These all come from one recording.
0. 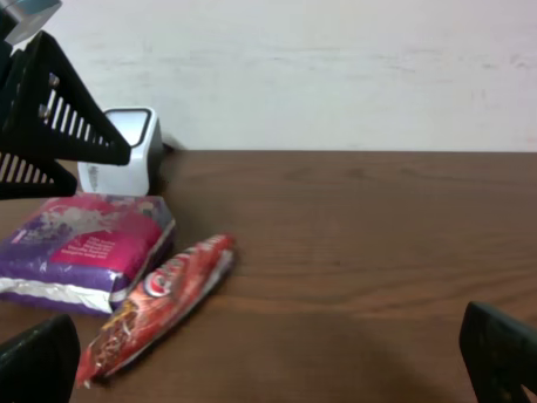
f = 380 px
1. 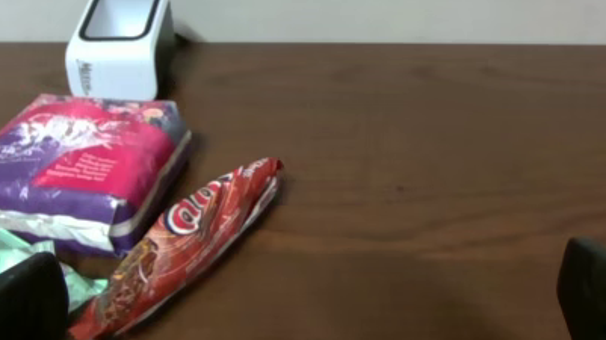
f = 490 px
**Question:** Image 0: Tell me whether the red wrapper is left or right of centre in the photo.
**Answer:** Left.

